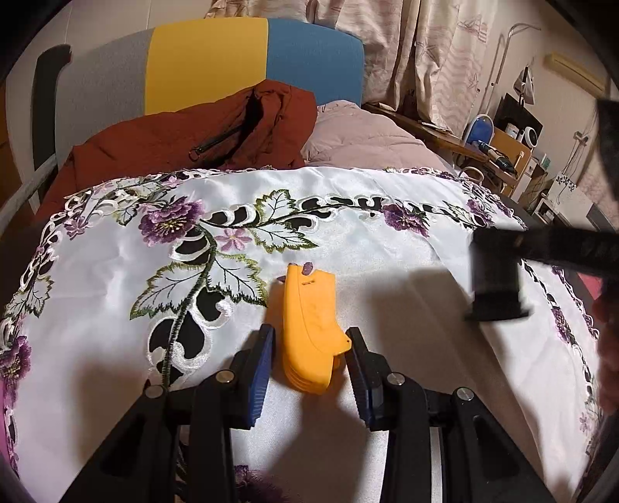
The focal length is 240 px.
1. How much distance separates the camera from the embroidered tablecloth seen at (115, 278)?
0.13 meters
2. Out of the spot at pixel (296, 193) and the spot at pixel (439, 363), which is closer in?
the spot at pixel (439, 363)
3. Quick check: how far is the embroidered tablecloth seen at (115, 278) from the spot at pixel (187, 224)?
0.08 meters
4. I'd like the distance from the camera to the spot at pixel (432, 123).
0.90 meters
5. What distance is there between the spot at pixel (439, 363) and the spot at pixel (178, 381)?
0.15 meters
